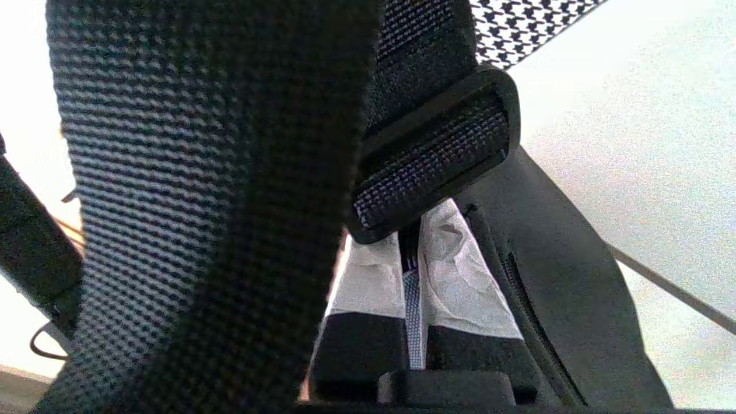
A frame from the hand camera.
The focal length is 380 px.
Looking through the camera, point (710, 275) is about 9.2 inches away.
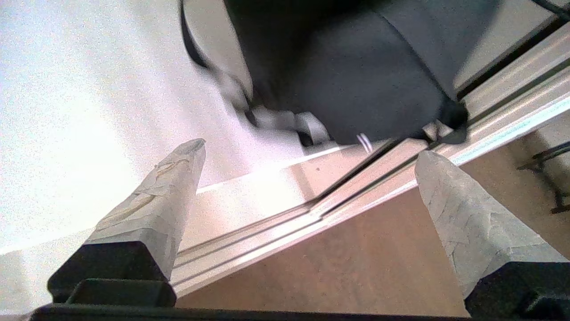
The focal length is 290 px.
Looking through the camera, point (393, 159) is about 24.1 inches away.
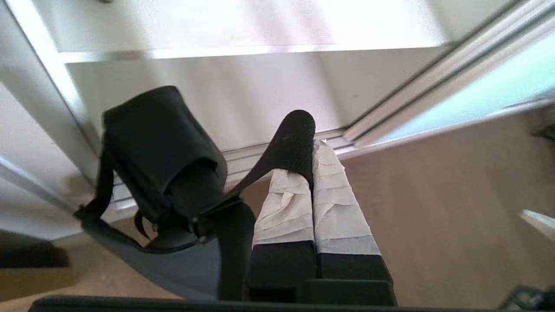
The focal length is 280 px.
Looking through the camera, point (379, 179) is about 45.1 inches away.
